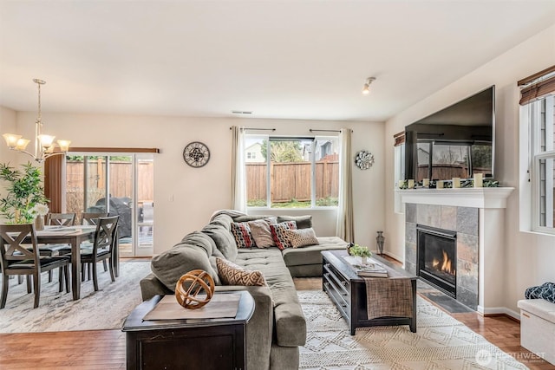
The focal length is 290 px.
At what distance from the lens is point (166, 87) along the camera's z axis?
12.7 ft

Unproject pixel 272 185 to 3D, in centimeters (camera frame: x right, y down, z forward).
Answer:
(-9, 0, 566)

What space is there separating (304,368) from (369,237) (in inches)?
161

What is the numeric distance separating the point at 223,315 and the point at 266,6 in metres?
2.11

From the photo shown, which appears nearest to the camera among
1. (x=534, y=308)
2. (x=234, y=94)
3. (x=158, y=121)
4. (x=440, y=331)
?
(x=534, y=308)

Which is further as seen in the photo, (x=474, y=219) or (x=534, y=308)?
(x=474, y=219)

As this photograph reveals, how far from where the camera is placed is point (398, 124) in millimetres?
5258

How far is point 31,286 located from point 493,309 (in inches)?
213

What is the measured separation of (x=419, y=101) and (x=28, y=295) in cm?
595

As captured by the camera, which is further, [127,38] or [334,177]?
[334,177]

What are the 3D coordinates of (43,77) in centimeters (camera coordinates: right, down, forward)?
(-284, -131, 349)

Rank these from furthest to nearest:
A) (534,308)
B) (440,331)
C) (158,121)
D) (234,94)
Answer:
(158,121) > (234,94) > (440,331) > (534,308)

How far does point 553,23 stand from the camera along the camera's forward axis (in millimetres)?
2410

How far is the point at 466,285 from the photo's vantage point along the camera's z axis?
10.3 ft

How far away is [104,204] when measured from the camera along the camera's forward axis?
537 centimetres

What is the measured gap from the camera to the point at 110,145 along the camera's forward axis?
529cm

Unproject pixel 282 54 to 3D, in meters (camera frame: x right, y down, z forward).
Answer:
(0.05, -1.32, 2.90)

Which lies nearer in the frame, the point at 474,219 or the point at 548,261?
the point at 548,261

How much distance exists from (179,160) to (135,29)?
315 centimetres

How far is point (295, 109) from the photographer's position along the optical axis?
4.94 m

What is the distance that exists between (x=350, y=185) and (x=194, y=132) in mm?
3151

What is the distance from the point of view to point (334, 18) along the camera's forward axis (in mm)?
2287

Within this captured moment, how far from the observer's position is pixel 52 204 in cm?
512
